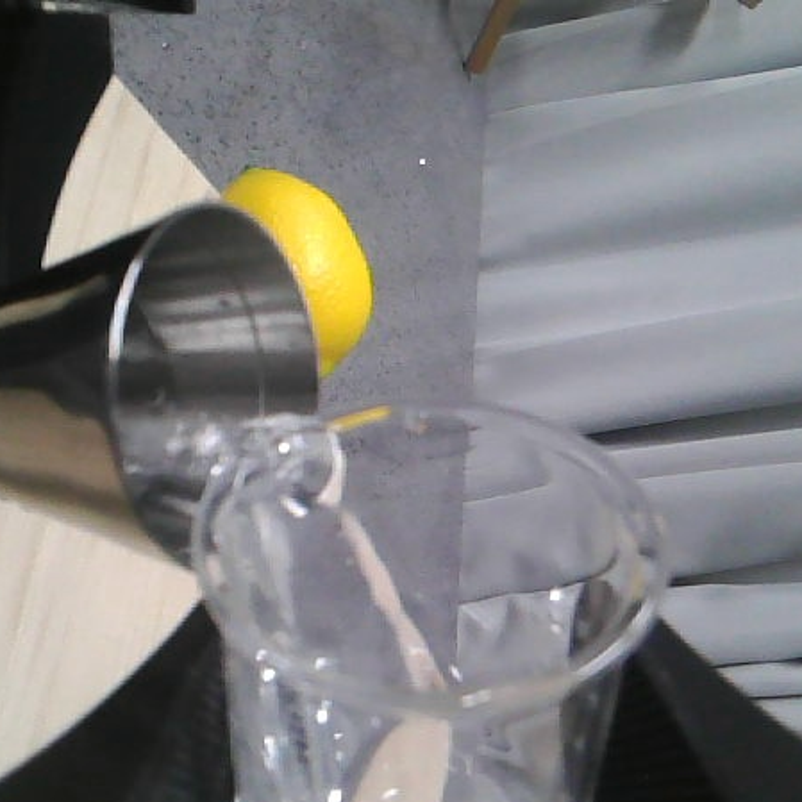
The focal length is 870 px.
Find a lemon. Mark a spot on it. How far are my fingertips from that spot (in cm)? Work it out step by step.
Where the fingertips would meet: pixel (431, 646), depth ≈ 11.7 cm
Lemon: pixel (302, 218), depth ≈ 33.4 cm
Forward = object depth − fingertip depth = 33.4 − 11.7 = 21.7 cm
Right of the fingertips ≈ -4.8 cm
Down from the fingertips ≈ -10.5 cm
Distance = √(forward² + right² + down²) = √(21.7² + (-4.8)² + (-10.5)²) = 24.6 cm
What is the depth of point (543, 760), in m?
0.069
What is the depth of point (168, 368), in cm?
12.1
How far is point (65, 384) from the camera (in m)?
0.105
